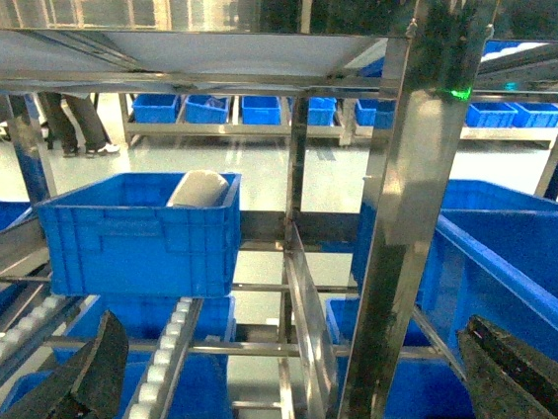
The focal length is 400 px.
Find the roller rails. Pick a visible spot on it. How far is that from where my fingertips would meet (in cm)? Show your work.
Where the fingertips would meet: pixel (294, 335), depth ≈ 10.0 cm
Roller rails: pixel (164, 361), depth ≈ 54.1 cm
Ahead = object depth - fingertip depth = 54.1 - 10.0 = 44.1 cm
Right of the fingertips ≈ -13.9 cm
Down from the fingertips ≈ 13.5 cm
Distance = sqrt(ahead^2 + right^2 + down^2) = sqrt(44.1^2 + (-13.9)^2 + 13.5^2) = 48.2 cm
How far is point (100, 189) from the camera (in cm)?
90.9
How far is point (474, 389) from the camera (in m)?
0.09
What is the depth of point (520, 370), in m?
0.08
